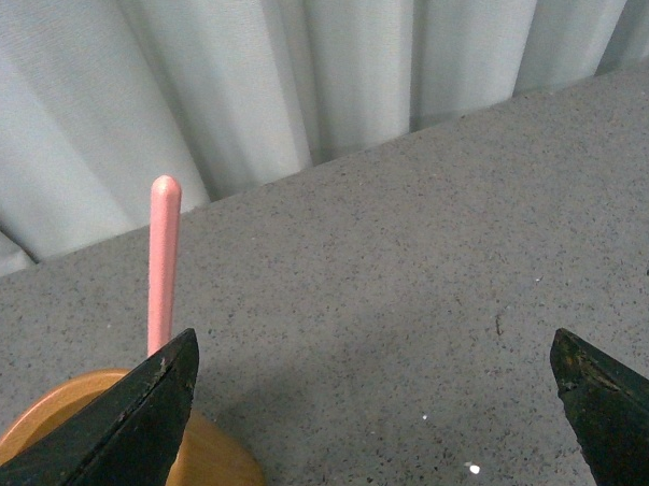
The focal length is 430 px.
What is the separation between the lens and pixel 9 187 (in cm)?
35.4

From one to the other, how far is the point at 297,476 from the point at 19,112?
309mm

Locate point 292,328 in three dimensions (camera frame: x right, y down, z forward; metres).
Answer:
(-0.024, 0.065, 0.325)

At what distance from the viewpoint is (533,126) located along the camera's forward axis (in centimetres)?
43.0

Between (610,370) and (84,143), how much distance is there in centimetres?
35.4

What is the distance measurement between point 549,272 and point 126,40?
0.358m

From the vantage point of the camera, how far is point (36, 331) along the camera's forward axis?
349 millimetres

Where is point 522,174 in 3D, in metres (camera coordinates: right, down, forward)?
(0.184, -0.063, 0.393)

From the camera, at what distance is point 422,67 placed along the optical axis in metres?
0.469

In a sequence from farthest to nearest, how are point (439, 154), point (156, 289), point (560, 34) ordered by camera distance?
point (560, 34), point (439, 154), point (156, 289)

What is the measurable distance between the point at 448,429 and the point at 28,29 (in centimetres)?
35.7

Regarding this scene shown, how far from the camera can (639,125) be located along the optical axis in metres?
0.414

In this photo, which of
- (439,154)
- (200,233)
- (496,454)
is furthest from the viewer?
(439,154)

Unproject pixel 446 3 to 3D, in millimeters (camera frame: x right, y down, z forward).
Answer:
(120, -236, 417)

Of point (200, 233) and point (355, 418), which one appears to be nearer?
point (355, 418)

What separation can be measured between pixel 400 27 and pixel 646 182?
0.839ft

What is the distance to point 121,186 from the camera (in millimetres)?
367

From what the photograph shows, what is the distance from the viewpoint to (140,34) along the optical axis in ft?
1.062

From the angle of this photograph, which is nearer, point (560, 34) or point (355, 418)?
point (355, 418)

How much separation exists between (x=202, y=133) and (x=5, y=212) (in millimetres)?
181

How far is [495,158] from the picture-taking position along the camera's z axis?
0.409 m

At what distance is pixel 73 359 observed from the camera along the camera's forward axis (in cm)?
32.9
